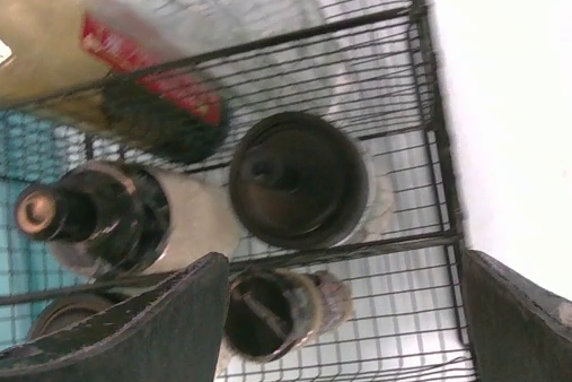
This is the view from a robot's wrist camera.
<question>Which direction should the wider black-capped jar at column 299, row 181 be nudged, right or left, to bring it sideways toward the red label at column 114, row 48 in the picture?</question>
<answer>left</answer>
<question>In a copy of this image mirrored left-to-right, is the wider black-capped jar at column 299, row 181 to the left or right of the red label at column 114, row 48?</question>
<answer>left</answer>
